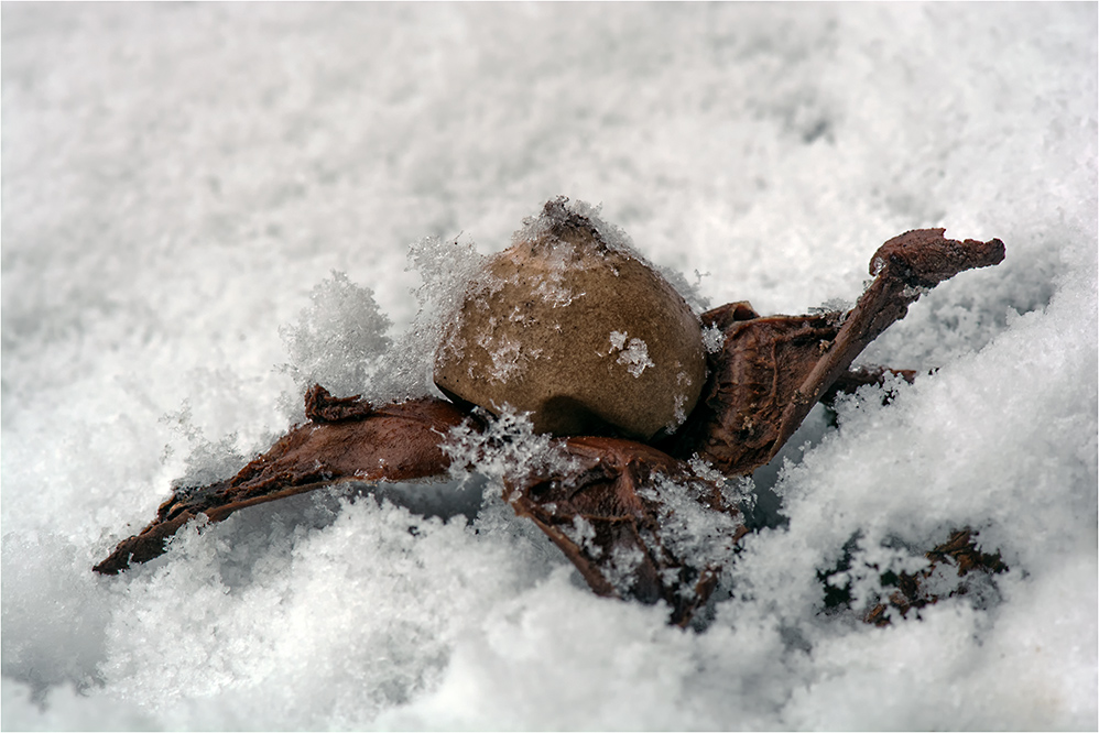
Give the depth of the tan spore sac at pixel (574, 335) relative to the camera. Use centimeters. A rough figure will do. 9 centimeters
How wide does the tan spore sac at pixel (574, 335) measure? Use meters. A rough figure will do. 0.02 meters
